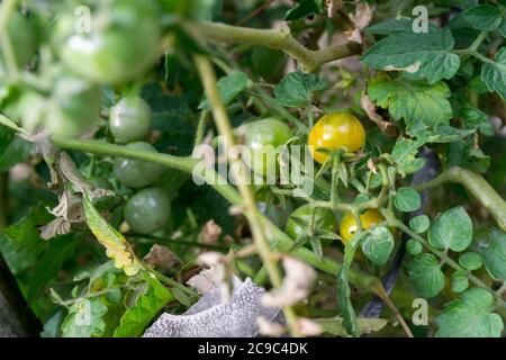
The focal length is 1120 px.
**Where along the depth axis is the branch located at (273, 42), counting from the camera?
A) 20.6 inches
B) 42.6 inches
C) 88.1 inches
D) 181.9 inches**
A

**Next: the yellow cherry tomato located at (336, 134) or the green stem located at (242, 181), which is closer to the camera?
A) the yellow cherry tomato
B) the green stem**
B

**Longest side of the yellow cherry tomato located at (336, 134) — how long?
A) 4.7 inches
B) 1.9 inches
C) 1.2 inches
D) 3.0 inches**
C

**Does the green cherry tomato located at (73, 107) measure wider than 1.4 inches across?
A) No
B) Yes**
A

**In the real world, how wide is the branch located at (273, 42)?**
0.3 inches

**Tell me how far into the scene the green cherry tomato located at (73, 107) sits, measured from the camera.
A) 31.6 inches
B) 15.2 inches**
B

